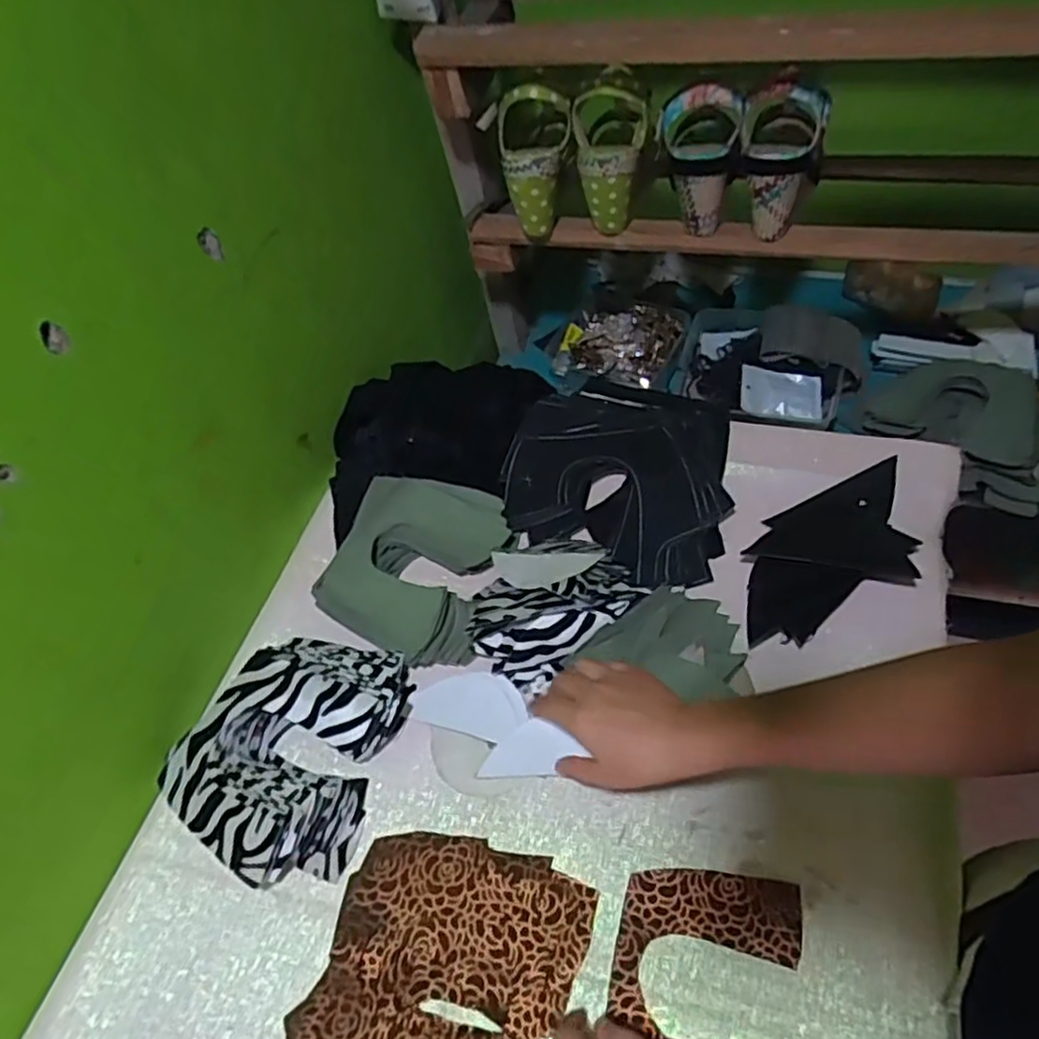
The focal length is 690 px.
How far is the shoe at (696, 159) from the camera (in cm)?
69.9
